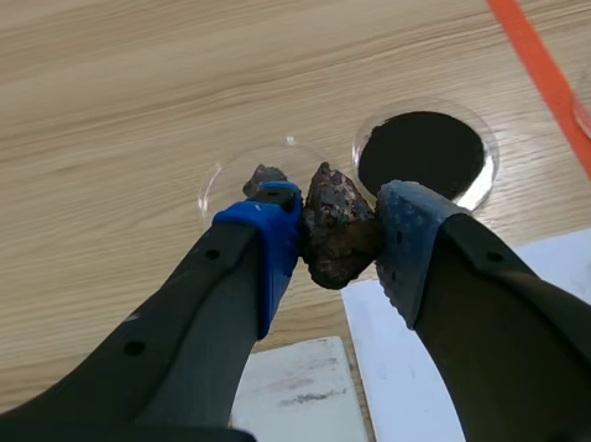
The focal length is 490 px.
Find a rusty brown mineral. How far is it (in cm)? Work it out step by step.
Pixel: (339, 224)
Opposite edges: (307, 197), (362, 270)
Size in pixels = sqrt((362 - 307)**2 + (270 - 197)**2) = 91 px
Actual size ~ 2.7 cm
Depth = focal length * actual size / size in pixels = 490 * 2.7 / 91 = 14.5 cm
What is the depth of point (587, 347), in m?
0.07
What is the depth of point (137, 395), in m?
0.07
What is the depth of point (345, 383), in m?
0.24
